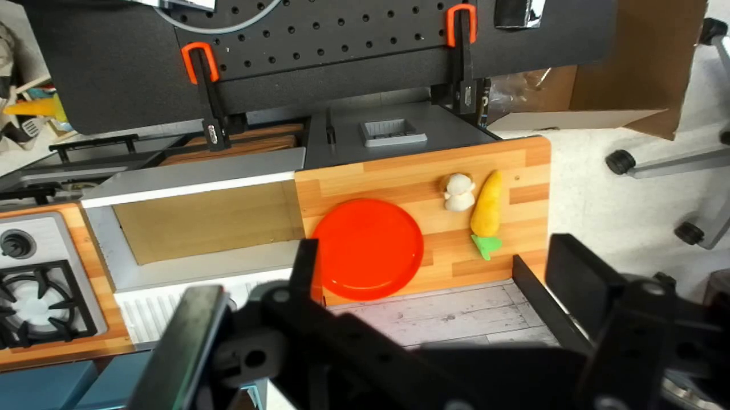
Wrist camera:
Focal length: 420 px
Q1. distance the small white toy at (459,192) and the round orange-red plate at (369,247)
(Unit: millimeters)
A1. 173

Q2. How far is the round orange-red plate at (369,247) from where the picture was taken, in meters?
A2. 0.691

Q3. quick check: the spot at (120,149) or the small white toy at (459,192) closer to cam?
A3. small white toy at (459,192)

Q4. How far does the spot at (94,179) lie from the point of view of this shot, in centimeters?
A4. 85.2

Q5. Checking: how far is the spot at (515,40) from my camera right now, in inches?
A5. 18.0

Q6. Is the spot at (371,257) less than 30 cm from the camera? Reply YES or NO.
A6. NO

